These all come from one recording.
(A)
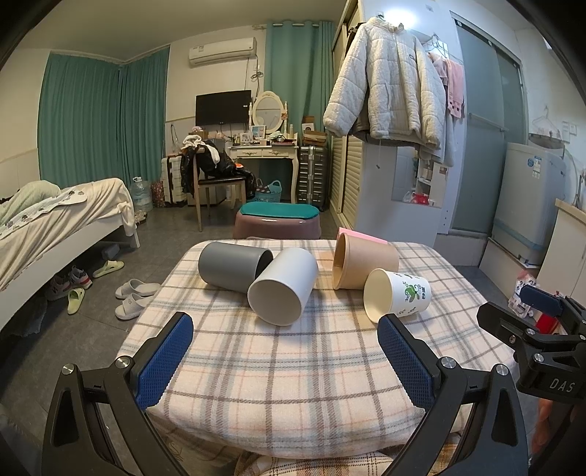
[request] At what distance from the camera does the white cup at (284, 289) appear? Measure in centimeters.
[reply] 25.1
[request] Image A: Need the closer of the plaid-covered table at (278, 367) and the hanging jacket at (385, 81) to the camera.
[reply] plaid-covered table
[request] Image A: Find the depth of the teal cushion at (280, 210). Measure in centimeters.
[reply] 87.1
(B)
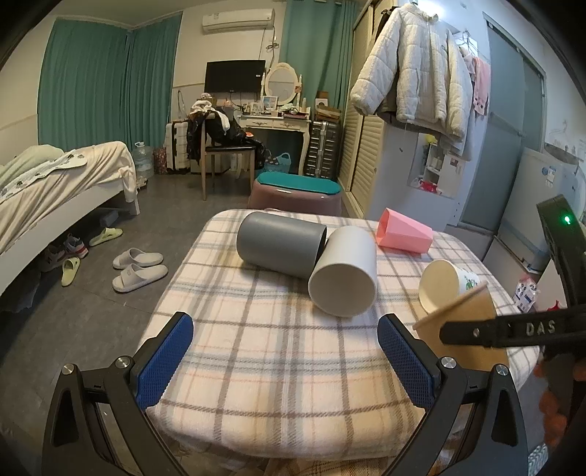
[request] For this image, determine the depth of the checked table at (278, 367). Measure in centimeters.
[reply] 18.2
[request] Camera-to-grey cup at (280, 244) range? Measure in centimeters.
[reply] 25.7
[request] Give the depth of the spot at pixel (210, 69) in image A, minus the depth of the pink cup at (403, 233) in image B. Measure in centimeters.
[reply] 176.7
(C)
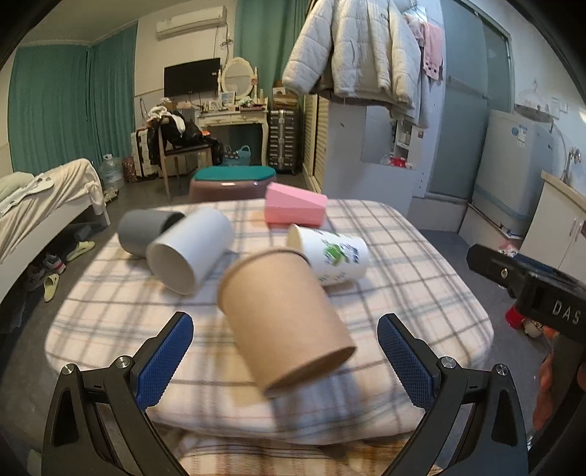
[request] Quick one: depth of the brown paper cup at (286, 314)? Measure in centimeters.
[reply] 13.3
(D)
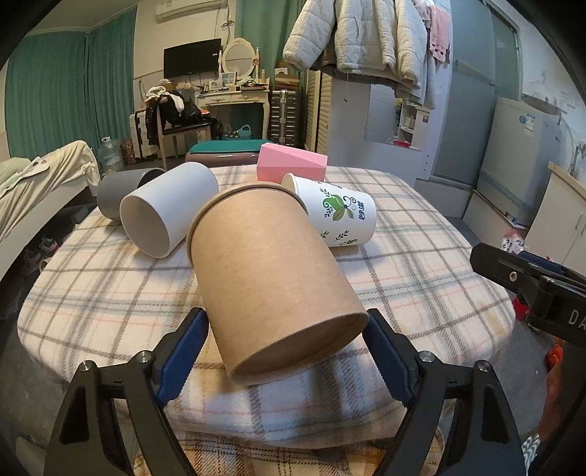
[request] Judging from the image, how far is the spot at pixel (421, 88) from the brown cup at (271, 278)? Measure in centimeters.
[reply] 130.0
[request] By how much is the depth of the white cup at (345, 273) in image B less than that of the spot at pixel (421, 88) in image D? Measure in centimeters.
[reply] 56.4
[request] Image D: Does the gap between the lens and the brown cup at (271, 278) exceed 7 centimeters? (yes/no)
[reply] yes
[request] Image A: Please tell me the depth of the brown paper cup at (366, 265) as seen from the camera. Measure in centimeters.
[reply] 30.7
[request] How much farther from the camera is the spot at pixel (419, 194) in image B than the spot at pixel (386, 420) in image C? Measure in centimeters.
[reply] 102.3
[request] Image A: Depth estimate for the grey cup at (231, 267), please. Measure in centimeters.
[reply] 30.8
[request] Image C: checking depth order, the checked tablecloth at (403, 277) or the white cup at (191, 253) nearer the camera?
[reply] white cup
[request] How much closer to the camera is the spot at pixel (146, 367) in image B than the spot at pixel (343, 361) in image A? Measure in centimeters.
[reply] 16.3
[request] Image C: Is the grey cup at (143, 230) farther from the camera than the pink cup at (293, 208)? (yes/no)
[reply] no
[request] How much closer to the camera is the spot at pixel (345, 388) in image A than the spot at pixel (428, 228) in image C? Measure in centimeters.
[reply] 124.9
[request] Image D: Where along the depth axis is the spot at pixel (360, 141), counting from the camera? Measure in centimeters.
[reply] 107.5
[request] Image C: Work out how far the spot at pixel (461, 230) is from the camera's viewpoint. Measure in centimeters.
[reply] 140.5
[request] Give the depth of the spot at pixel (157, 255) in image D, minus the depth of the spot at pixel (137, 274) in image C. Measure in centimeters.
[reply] -6.7
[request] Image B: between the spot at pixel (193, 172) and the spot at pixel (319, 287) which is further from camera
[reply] spot at pixel (193, 172)
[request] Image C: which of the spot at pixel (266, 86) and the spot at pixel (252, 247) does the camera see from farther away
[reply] spot at pixel (266, 86)
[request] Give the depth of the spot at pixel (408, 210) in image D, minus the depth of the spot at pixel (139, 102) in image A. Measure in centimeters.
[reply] -203.2
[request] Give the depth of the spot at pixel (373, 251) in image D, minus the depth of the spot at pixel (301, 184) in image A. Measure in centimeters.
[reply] -212.7
